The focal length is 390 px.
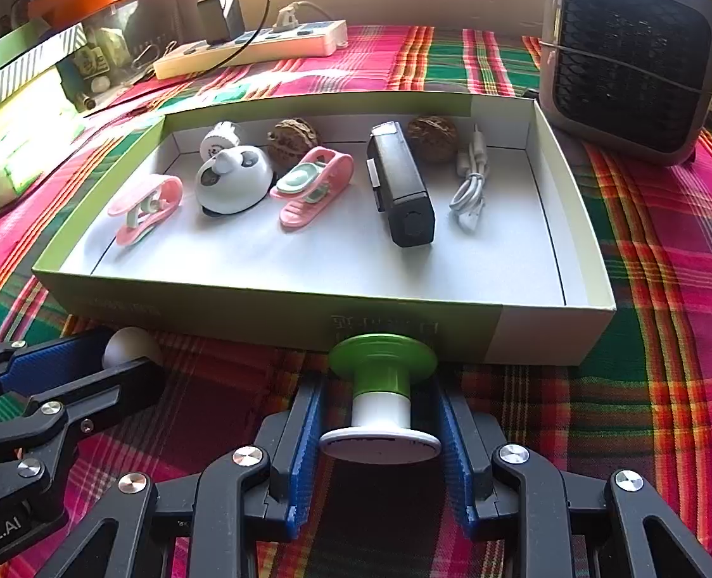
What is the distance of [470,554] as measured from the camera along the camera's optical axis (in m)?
0.093

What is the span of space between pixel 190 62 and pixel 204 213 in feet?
1.093

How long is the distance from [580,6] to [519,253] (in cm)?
15.7

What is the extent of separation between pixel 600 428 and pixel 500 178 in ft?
0.448

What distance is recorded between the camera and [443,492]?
0.107 meters

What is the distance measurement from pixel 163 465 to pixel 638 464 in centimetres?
16.8

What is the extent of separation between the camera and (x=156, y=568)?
0.182 ft

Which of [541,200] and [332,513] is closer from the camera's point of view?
[332,513]

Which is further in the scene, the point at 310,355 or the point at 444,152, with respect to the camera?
the point at 444,152

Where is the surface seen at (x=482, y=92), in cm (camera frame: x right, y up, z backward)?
(9.9, 15.7, -27.1)

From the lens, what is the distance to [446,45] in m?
0.361

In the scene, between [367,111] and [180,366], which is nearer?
[180,366]

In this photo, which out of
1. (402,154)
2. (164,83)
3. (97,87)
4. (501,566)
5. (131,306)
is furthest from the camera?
(97,87)

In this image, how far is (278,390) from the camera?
0.135 metres

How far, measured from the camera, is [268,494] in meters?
0.073

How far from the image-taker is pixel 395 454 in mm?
101

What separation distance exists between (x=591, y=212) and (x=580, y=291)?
0.250 feet

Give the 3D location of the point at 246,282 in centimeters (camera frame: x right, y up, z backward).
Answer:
(-4.8, 0.3, -16.7)

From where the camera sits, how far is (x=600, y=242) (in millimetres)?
162

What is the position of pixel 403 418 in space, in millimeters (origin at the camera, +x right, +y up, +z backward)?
(13, -35, -102)

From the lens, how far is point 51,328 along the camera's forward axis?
0.167 m

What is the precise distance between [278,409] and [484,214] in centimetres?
12.6

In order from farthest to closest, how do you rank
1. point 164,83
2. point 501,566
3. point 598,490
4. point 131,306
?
point 164,83
point 131,306
point 501,566
point 598,490
